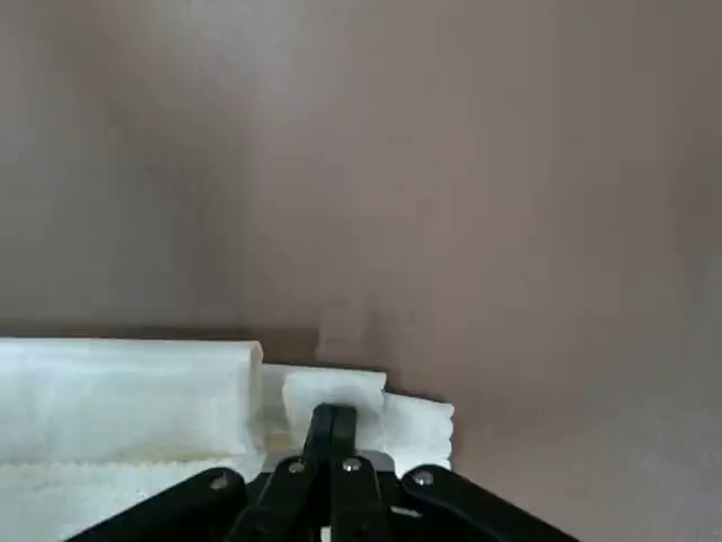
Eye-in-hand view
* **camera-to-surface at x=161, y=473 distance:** 0.16 m
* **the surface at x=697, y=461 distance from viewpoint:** 0.14 m
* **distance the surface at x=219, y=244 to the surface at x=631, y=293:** 0.14 m
